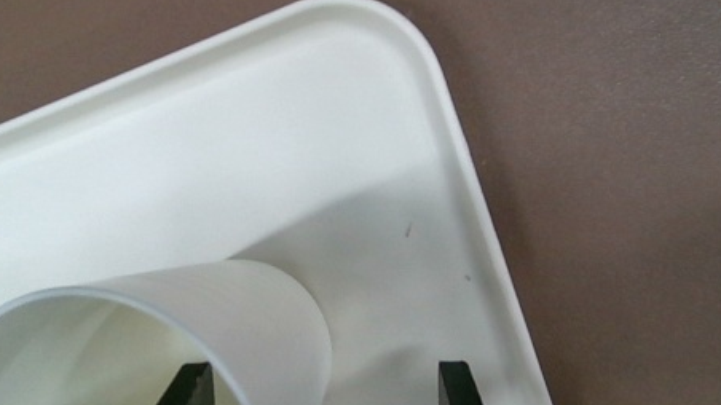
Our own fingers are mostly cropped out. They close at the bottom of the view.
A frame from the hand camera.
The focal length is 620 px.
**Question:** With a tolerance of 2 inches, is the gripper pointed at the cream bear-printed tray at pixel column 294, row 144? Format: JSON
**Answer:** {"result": false}

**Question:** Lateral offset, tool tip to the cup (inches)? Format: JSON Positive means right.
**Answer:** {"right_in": -2.6}

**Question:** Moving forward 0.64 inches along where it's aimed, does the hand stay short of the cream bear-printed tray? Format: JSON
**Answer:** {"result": true}

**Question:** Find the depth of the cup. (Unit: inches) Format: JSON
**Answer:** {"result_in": 6.3}

